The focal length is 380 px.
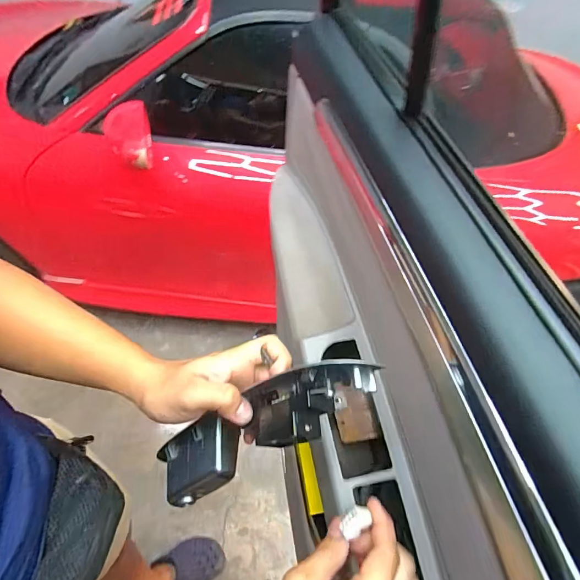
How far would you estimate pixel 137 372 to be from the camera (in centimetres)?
34.1

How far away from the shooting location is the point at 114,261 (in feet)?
4.671

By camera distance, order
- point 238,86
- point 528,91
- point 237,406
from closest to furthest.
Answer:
1. point 237,406
2. point 528,91
3. point 238,86

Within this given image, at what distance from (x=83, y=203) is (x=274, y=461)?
3.613ft

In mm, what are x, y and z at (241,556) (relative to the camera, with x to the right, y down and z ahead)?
(-147, 814, 1153)

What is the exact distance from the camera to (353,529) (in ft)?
0.988

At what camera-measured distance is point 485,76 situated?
132.1 centimetres

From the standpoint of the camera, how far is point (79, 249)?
1.387 m

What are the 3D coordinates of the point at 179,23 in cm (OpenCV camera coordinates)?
(-30.6, -73.8, 104.5)

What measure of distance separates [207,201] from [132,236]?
32.7 centimetres

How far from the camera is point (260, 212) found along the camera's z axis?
1.316 metres

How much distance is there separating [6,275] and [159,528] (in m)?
1.099

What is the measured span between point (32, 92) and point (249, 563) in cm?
171.9

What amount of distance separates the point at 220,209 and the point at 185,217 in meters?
0.135

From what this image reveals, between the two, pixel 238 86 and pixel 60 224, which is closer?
pixel 60 224

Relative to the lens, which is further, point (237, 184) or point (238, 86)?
point (238, 86)

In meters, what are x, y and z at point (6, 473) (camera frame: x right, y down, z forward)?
(-0.241, 0.156, 0.321)

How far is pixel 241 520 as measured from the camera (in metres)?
1.211

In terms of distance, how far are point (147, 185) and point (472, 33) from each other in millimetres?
1215

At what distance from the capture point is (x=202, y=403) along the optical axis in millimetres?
306

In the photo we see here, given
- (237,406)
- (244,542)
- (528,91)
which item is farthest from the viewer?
(528,91)

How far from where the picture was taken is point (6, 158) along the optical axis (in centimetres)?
121.1

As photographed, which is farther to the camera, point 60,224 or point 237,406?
point 60,224
